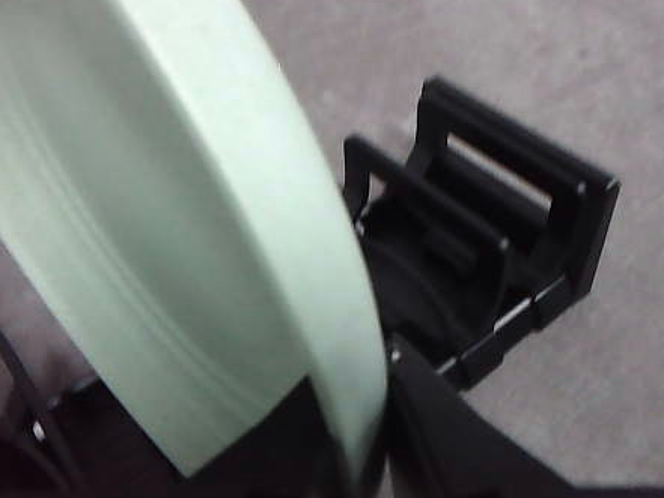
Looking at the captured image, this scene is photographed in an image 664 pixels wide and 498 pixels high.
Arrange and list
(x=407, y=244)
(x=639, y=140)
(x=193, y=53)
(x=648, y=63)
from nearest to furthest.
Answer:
(x=193, y=53) → (x=407, y=244) → (x=639, y=140) → (x=648, y=63)

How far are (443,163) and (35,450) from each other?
0.235 metres

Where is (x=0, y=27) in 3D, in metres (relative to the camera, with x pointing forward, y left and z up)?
(0.161, 0.076, 0.051)

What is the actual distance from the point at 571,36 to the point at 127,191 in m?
0.437

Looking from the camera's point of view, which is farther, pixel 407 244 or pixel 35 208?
pixel 407 244

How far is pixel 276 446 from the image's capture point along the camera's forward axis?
9.0 centimetres

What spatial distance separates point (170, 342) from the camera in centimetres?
19.5

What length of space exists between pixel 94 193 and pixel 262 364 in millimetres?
63

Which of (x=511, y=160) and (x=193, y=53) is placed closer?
(x=193, y=53)

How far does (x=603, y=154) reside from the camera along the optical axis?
41.8 centimetres

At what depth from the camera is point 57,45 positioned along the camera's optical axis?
151mm

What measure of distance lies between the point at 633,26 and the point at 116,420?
1.498 feet

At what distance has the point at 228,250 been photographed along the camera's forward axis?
0.154 meters

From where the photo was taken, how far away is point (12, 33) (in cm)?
15.9

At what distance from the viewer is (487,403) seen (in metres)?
0.313

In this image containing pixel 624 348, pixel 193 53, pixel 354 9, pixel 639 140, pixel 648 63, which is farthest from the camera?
pixel 354 9

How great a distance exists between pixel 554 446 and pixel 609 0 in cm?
40.0

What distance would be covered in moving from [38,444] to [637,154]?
1.183ft

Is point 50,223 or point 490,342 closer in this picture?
point 50,223

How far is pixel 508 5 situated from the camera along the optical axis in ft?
1.800

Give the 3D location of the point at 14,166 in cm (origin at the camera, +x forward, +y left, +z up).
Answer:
(19.1, 8.6, 2.3)

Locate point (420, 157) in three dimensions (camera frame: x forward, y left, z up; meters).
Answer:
(0.374, -0.049, 0.051)

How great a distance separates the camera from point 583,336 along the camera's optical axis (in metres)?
0.331
